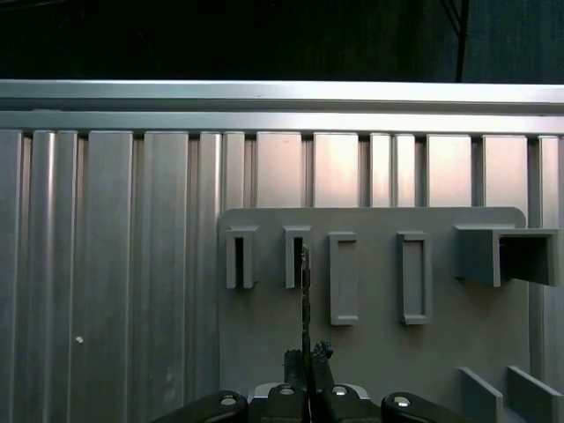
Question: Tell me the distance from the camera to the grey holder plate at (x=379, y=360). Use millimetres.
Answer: About 232 mm from the camera.

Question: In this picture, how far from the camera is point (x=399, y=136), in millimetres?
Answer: Close to 243 mm.

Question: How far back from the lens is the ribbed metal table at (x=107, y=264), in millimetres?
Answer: Around 241 mm.

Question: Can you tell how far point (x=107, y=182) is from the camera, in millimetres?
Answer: About 242 mm from the camera.

